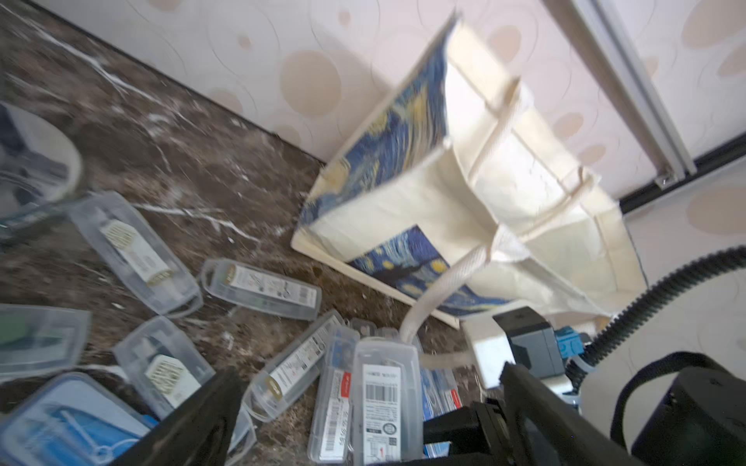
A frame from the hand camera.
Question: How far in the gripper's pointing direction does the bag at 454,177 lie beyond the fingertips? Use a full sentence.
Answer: Ignoring sideways offset, the bag at 454,177 is ahead of the fingertips along the gripper's pointing direction by 13.3 centimetres.

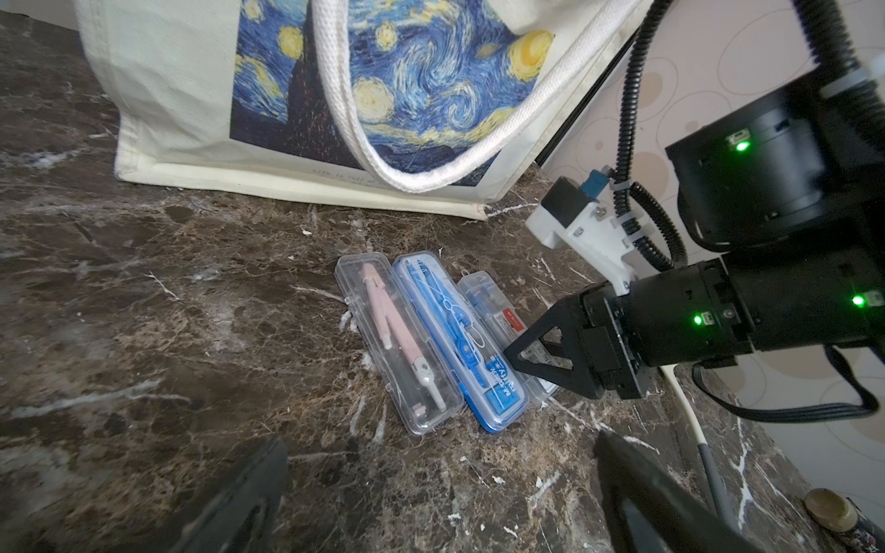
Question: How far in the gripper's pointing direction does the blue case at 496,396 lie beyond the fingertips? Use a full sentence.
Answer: Ignoring sideways offset, the blue case at 496,396 is ahead of the fingertips along the gripper's pointing direction by 10.8 centimetres.

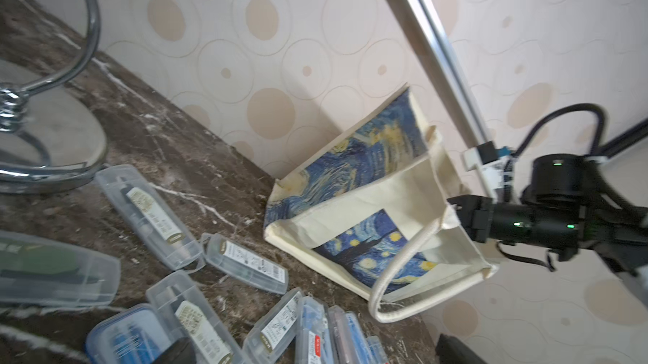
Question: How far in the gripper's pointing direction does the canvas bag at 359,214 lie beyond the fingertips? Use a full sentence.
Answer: Ignoring sideways offset, the canvas bag at 359,214 is ahead of the fingertips along the gripper's pointing direction by 25.3 centimetres.

